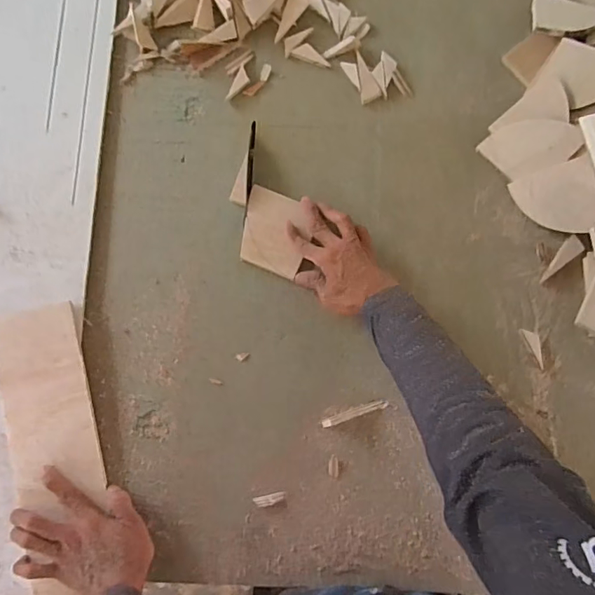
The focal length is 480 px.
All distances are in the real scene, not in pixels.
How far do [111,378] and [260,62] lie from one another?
0.47 meters

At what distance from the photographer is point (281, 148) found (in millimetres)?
670

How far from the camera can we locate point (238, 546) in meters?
0.56

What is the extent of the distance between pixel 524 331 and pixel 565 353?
0.06 metres

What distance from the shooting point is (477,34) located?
0.69 m

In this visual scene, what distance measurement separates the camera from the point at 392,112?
0.68 metres

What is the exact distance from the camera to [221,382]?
609mm

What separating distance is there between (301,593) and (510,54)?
748mm

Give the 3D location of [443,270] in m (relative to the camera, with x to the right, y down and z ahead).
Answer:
(0.193, -0.032, 0.629)

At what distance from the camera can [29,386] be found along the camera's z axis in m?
0.59

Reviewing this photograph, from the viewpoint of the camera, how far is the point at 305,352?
2.012ft

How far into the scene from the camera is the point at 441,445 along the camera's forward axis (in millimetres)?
412

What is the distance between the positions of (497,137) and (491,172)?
46mm

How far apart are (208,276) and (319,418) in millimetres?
234

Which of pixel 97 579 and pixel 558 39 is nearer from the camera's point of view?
pixel 97 579

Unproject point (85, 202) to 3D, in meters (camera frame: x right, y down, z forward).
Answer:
(-0.277, -0.121, 0.655)

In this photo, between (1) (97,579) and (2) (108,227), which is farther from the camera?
(2) (108,227)

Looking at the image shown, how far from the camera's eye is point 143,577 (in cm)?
52.2

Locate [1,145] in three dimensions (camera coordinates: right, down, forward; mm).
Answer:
(-389, -196, 665)

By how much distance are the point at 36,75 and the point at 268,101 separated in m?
0.31
